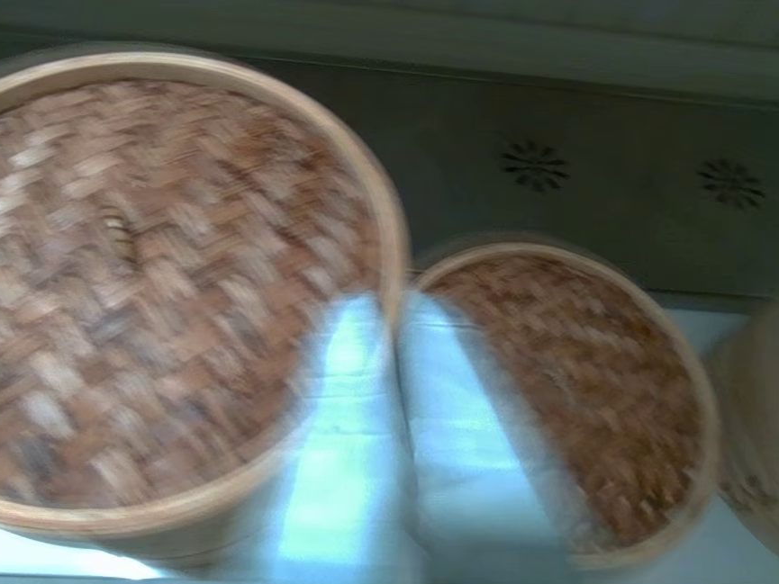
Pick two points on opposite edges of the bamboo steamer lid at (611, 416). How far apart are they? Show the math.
True size ≈ 27.4 cm
Endpoints: (510, 242), (681, 536)
Apparent size = sqrt((681 - 510)^2 + (536 - 242)^2) = 340 px
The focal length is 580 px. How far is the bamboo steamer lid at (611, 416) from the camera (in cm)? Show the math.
Depth = focal length * true size / apparent size = 580 * 27.4 / 340 = 46.7 cm
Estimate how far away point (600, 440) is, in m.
0.450
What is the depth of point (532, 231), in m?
0.673
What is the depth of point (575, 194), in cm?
69.8
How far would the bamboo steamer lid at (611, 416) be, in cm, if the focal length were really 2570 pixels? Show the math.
Depth = focal length * true size / apparent size = 2570 * 27.4 / 340 = 207.1 cm
